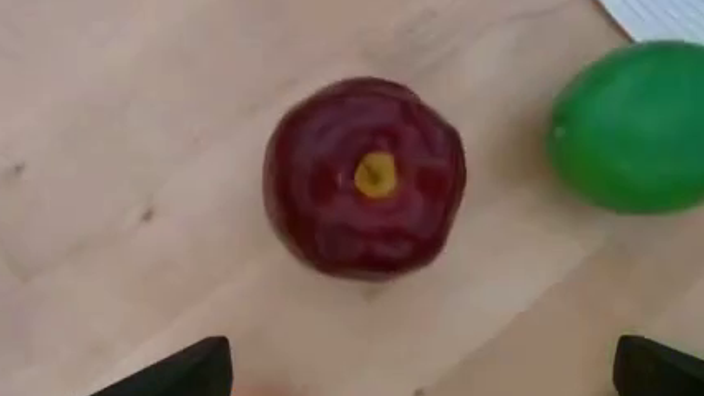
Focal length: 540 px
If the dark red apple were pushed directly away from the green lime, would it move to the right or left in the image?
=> Left
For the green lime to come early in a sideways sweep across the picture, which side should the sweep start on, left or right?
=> Right
